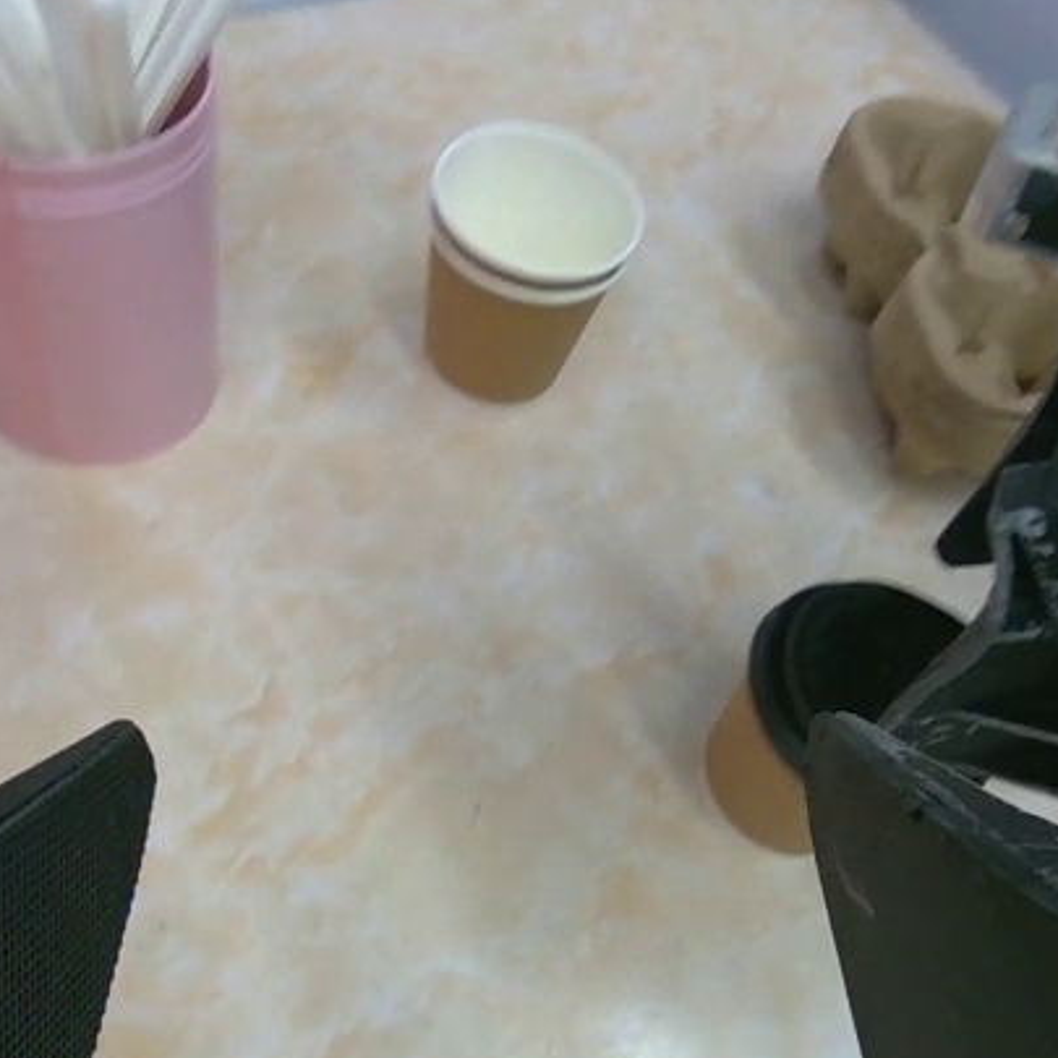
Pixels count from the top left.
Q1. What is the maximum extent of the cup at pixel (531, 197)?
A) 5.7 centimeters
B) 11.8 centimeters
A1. B

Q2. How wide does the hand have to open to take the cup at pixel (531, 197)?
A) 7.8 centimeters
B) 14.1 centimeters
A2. A

